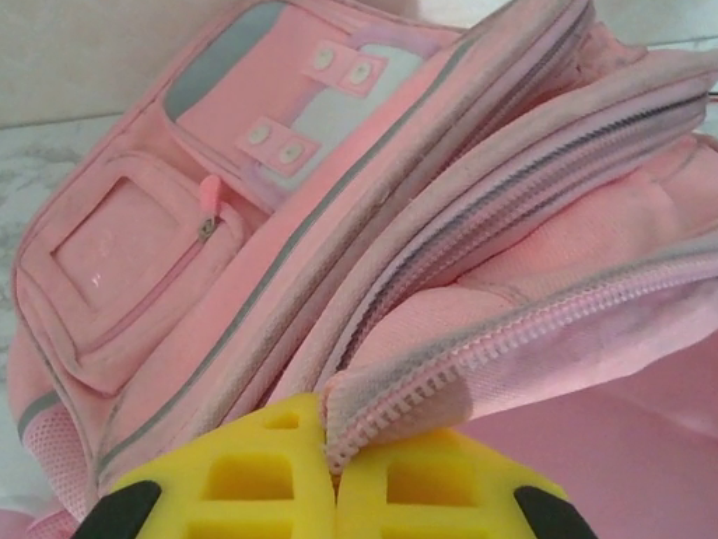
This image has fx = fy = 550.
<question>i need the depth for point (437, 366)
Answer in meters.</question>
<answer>Point (437, 366) sits about 0.074 meters away.</answer>
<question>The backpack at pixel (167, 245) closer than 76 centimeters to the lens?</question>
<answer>Yes.</answer>
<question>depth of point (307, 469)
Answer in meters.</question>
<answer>Close to 0.068 meters.</answer>
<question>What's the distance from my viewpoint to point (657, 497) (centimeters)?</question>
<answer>Approximately 27.1 centimeters.</answer>
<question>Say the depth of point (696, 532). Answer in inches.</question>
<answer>The depth is 10.5 inches.</answer>
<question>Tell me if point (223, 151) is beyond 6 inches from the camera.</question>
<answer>Yes.</answer>
